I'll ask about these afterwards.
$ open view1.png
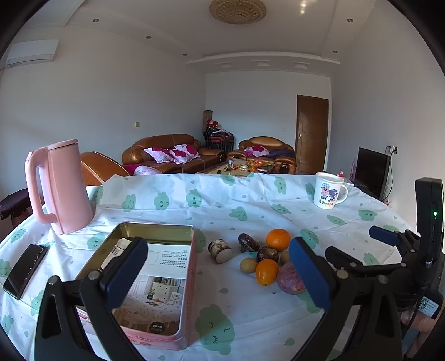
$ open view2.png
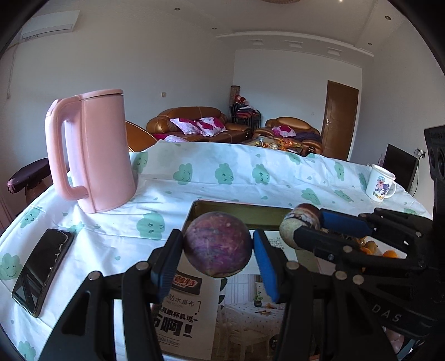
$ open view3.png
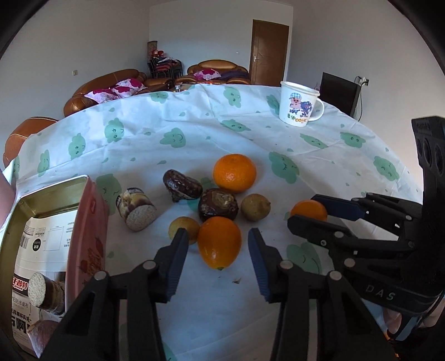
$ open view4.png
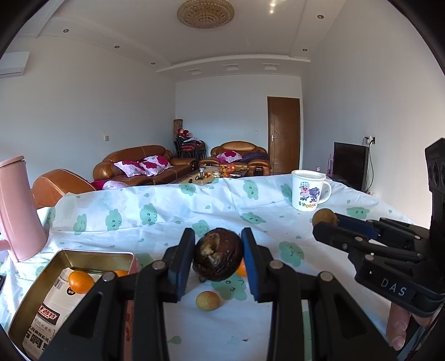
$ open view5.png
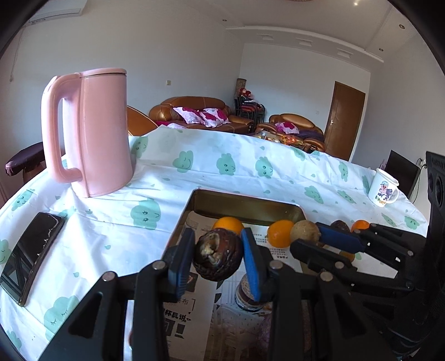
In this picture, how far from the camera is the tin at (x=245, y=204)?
The tin at (x=245, y=204) sits about 0.7 ft away.

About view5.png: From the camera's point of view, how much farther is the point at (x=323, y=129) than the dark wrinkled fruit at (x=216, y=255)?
Approximately 11.0 ft.

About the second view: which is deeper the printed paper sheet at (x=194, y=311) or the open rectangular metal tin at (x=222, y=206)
The open rectangular metal tin lies farther out.

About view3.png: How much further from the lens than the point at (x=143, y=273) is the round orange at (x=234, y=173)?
Around 0.4 ft deeper.

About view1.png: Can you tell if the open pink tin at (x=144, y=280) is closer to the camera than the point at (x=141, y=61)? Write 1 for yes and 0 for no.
1

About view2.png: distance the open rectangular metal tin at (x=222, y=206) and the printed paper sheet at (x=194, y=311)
Around 0.5 ft, point to point.

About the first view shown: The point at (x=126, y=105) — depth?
It's about 7.6 ft away.

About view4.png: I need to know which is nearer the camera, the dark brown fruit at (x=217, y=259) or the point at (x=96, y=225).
That's the dark brown fruit at (x=217, y=259).

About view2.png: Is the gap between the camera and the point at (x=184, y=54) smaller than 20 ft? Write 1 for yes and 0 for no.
1

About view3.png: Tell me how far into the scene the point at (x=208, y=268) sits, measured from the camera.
0.4 ft or so.

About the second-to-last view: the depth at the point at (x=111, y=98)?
Roughly 7.5 ft from the viewpoint.

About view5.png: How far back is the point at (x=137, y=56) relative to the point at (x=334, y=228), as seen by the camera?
5.0 ft, approximately.

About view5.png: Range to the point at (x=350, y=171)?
Somewhere near 1.4 ft.

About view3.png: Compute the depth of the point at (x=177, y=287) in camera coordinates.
0.4 ft.

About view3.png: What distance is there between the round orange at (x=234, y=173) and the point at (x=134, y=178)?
I get 0.4 ft.

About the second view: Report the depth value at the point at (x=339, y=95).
I'd say 9.5 ft.

